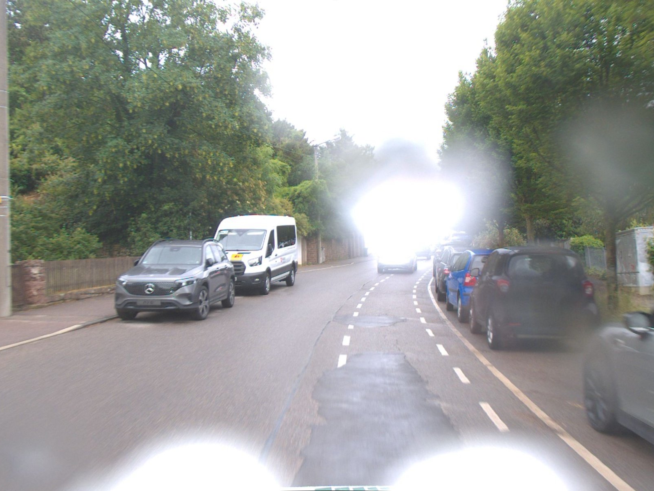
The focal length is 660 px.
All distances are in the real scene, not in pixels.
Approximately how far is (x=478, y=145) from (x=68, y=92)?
15601mm

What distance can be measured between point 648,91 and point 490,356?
496 centimetres

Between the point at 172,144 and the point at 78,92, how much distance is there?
3.89m

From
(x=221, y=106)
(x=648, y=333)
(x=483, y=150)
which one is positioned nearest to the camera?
(x=648, y=333)

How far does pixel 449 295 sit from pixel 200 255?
6238 mm

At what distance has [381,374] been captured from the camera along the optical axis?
8.17 metres

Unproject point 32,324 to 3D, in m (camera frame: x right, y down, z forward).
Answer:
(-5.72, 1.46, 12.86)

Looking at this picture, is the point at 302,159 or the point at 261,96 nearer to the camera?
the point at 261,96

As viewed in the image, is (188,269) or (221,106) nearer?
(188,269)

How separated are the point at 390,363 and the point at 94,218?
2239 centimetres

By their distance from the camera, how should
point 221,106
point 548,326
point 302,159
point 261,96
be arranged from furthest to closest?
point 302,159
point 261,96
point 221,106
point 548,326

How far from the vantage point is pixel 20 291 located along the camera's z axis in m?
15.6

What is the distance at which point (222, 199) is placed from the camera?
1106 inches

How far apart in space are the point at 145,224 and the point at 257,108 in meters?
6.78

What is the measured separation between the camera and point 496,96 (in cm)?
1403

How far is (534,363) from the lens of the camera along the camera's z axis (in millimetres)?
8983

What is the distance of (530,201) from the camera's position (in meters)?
20.8

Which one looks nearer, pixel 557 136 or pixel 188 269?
pixel 557 136

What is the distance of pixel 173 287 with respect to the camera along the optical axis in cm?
1346

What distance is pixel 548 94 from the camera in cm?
1126

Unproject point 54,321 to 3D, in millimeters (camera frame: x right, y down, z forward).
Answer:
(-5549, 1477, 13505)

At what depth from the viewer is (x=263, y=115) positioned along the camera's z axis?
25766mm

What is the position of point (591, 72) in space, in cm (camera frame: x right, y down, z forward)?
(435, -272, 1082)
